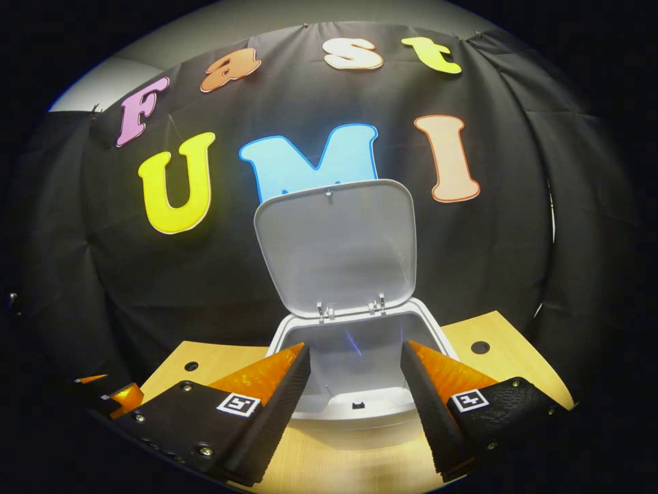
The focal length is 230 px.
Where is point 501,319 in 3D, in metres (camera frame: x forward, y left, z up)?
(0.490, -0.532, -0.259)

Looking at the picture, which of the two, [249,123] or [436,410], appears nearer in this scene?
[436,410]

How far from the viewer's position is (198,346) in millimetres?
569

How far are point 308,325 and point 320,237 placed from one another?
14.4 centimetres

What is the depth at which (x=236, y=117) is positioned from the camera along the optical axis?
1.491 feet

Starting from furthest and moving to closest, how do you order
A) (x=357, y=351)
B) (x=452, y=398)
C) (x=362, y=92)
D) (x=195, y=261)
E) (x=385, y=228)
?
(x=195, y=261), (x=362, y=92), (x=357, y=351), (x=385, y=228), (x=452, y=398)

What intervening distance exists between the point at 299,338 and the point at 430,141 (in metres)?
0.585

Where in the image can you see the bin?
(360,405)

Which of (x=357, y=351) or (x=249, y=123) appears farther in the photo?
(x=249, y=123)

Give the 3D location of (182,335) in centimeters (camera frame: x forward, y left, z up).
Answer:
(60.8, 55.6, -35.5)

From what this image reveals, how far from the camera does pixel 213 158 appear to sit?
480 mm

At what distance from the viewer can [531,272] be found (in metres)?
0.531

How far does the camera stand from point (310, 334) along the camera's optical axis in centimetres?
30.5

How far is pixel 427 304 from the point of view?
0.584 meters

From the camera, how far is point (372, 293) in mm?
298

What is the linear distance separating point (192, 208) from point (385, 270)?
0.525 metres

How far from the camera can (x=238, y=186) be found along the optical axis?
0.498 metres

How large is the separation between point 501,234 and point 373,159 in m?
0.472
